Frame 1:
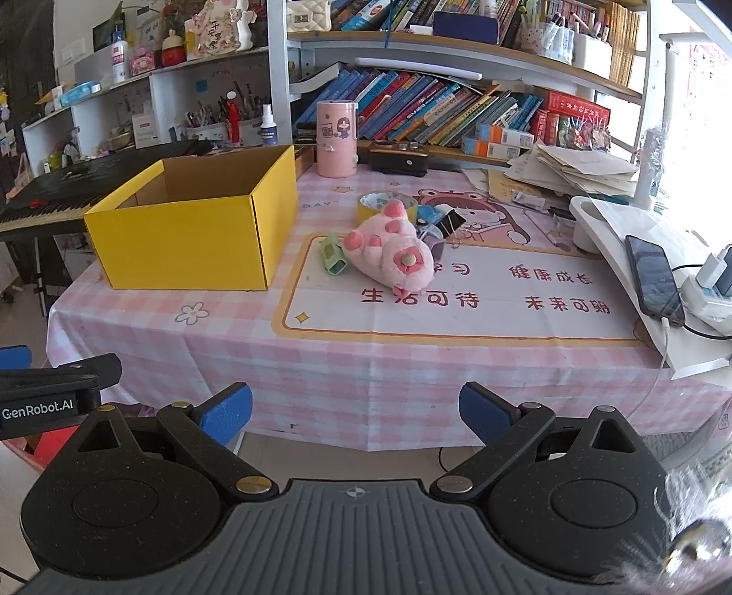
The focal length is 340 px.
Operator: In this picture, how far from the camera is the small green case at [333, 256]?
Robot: 405 mm.
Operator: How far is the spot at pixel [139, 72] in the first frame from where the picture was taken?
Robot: 683 mm.
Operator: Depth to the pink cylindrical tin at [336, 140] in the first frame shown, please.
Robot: 629 mm.
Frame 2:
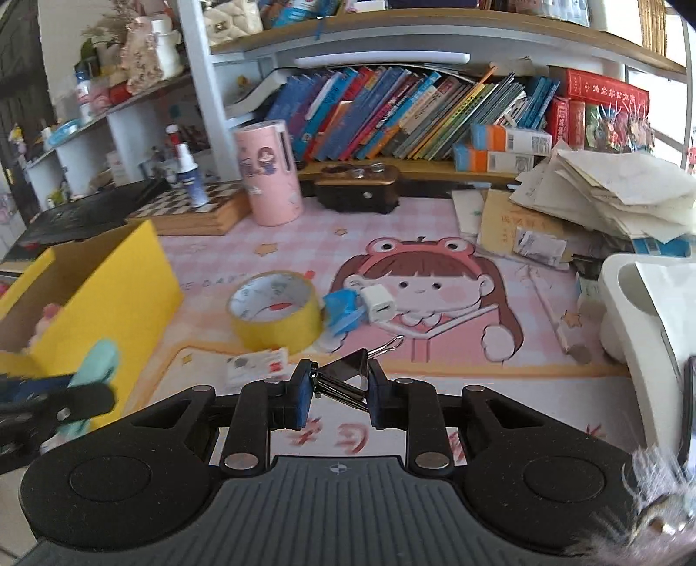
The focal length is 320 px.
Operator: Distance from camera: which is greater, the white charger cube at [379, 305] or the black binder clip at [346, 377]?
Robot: The white charger cube.
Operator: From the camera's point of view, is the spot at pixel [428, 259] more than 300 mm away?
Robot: Yep.
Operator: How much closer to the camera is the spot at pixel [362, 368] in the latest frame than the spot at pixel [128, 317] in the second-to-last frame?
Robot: 226 mm.
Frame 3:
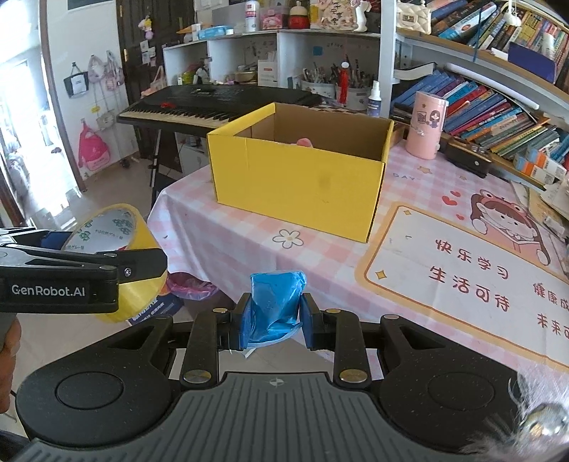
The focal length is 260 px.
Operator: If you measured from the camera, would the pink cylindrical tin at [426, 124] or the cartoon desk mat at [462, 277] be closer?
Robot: The cartoon desk mat.
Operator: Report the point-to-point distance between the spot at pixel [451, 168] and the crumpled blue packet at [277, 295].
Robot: 621 mm.
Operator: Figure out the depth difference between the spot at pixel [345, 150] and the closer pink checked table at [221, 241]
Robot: 77 mm.
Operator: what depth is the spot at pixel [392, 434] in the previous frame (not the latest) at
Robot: 222 mm.
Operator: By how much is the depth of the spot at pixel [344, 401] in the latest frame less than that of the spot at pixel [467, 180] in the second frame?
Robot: 458 mm.
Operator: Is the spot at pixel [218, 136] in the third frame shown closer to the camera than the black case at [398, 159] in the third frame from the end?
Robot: Yep.
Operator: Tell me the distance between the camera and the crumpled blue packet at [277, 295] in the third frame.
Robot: 132 mm.
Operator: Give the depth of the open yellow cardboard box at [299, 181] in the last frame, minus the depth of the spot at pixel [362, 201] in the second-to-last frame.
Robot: -169 mm.
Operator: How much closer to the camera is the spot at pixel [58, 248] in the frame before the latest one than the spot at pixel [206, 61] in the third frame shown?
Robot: 850 mm.
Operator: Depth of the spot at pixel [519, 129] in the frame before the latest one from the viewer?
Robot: 436 mm.
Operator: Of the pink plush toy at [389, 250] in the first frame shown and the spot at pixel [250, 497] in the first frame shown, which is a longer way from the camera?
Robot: The pink plush toy at [389, 250] in the first frame shown.
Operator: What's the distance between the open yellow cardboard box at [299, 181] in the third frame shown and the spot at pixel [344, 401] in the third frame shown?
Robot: 296 mm.
